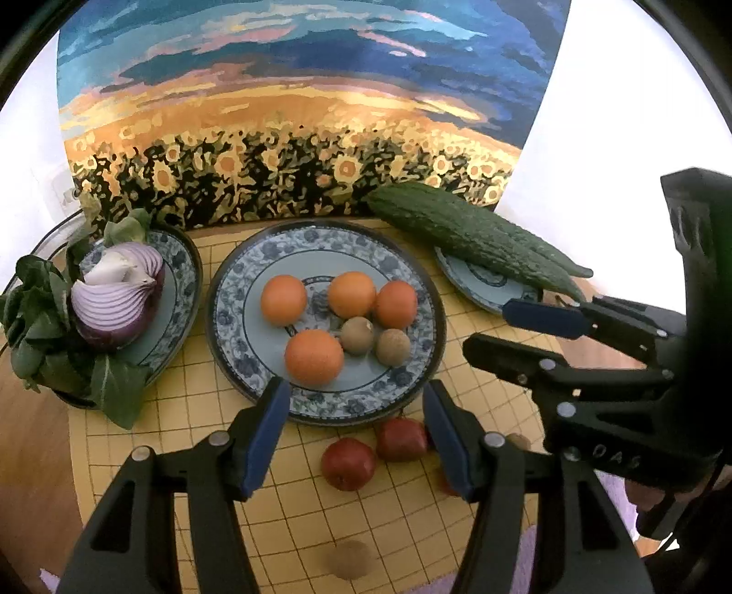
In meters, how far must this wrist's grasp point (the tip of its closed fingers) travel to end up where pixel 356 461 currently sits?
0.045

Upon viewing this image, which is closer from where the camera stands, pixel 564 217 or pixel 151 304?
pixel 151 304

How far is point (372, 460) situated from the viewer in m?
0.140

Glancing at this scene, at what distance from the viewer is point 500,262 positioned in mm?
238

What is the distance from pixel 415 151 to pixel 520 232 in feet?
0.465

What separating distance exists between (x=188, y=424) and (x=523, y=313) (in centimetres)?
22.2

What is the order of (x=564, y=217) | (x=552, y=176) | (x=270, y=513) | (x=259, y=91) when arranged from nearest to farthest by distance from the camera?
(x=270, y=513) → (x=259, y=91) → (x=552, y=176) → (x=564, y=217)

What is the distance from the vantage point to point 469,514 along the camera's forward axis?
0.481 feet

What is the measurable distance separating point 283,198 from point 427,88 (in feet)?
0.573

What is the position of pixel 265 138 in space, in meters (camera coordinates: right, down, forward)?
(-0.075, -0.147, 0.195)

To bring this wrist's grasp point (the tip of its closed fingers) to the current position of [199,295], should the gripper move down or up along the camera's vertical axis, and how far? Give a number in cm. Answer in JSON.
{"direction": "up", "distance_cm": 4.7}

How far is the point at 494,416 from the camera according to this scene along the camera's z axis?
0.192 metres

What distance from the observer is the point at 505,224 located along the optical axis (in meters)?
0.257

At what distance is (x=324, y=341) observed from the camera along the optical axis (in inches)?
6.42

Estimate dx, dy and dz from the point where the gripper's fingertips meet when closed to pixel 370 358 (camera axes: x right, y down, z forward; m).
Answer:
(0.012, -0.002, 0.064)

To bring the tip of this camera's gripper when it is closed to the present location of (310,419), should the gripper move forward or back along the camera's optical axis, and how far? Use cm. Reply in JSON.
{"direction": "forward", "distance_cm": 2.2}

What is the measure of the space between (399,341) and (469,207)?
166mm

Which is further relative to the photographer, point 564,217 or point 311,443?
point 564,217

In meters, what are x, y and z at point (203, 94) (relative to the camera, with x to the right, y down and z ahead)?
(-0.116, -0.169, 0.144)

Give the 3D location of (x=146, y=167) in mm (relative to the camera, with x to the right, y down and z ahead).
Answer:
(-181, -127, 170)

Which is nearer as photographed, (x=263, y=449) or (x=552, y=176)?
(x=263, y=449)

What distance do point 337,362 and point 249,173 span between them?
18.3cm

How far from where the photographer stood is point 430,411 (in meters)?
0.102

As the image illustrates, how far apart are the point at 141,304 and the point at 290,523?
0.533 feet

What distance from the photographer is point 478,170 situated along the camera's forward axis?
0.902 ft

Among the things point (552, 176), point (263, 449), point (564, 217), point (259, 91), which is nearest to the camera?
point (263, 449)

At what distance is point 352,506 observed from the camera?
0.468ft
